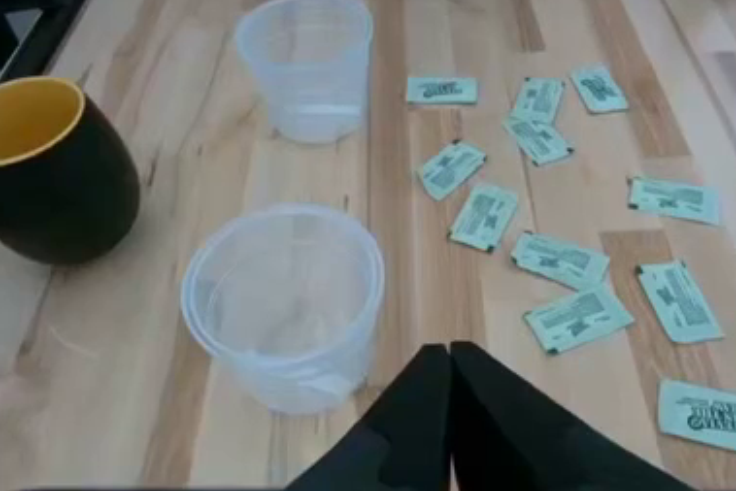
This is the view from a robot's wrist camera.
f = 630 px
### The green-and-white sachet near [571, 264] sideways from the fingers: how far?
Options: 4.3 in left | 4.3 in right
4.3 in right

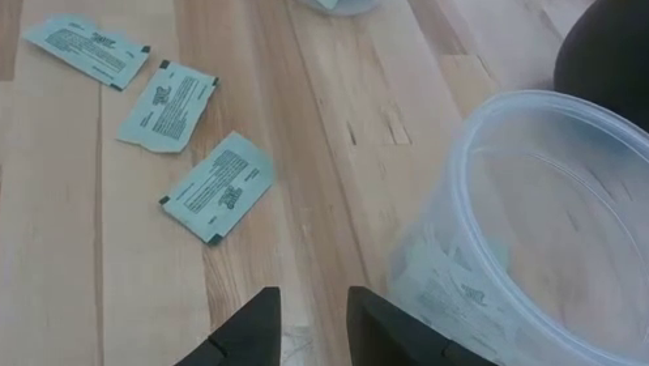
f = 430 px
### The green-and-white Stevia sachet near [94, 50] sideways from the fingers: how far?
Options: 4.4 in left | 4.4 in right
4.4 in left

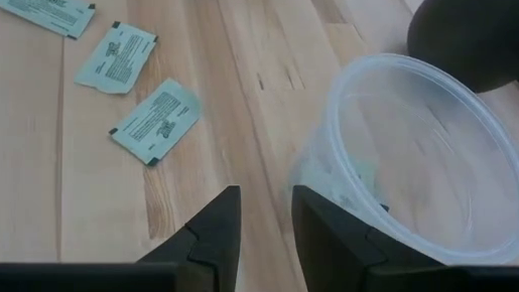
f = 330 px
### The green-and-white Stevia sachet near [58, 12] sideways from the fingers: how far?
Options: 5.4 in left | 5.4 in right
5.4 in left

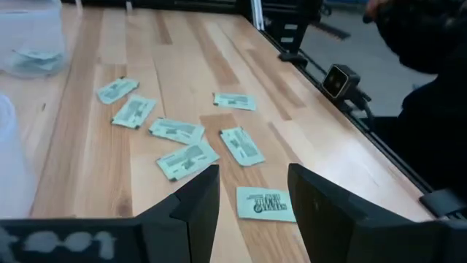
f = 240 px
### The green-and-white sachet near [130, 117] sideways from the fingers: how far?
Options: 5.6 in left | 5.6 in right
5.6 in left

